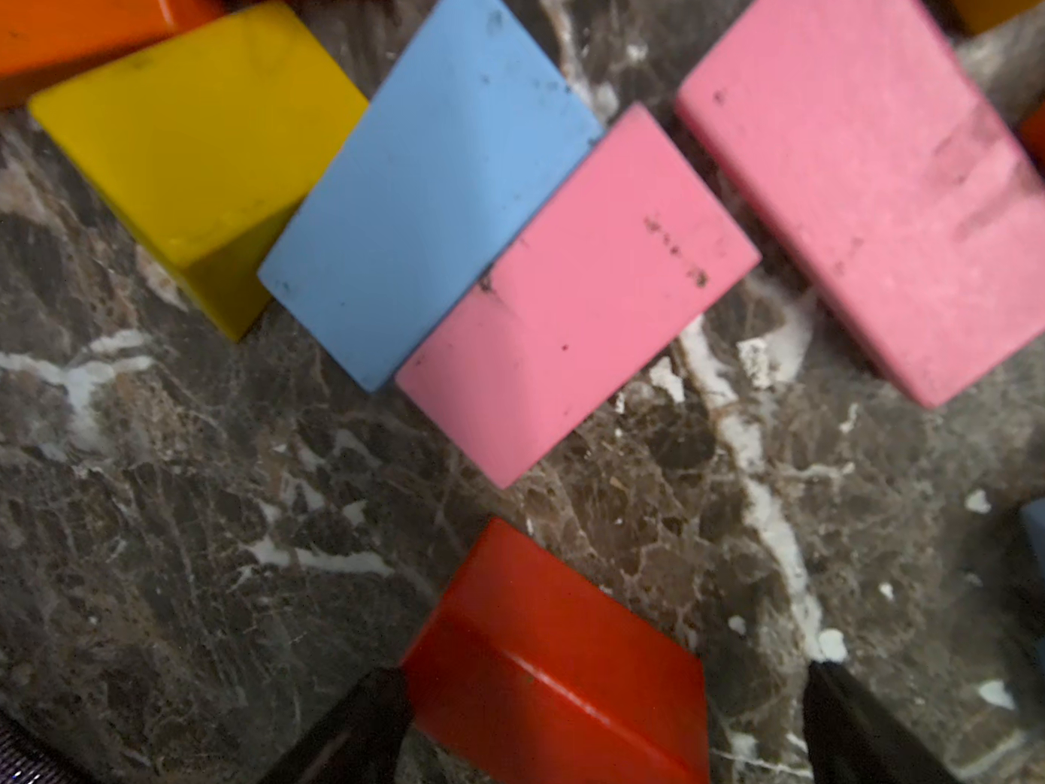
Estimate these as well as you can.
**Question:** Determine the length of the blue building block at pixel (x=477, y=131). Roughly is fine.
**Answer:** 2 in

